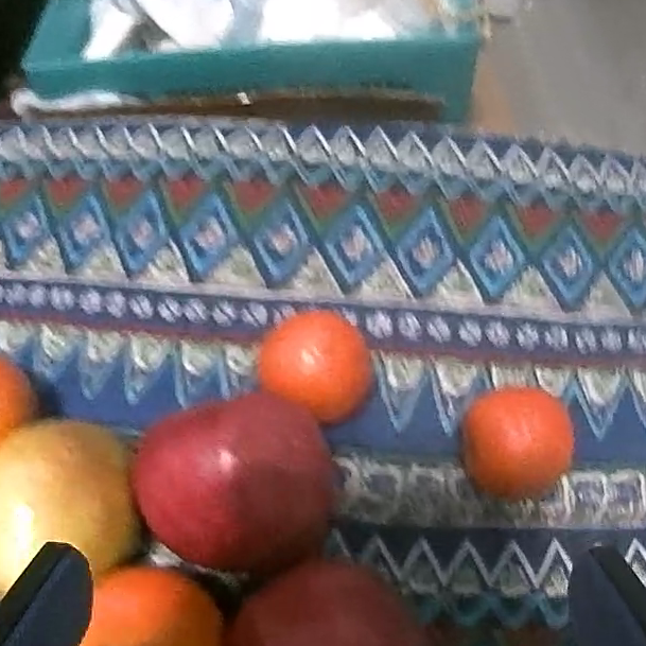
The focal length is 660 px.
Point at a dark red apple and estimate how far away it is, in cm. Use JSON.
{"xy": [232, 481], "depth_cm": 20.7}
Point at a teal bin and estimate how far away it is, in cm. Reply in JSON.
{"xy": [439, 64], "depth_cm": 43.4}
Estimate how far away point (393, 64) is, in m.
0.434
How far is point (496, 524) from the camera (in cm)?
26.1
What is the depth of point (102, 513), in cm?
21.4
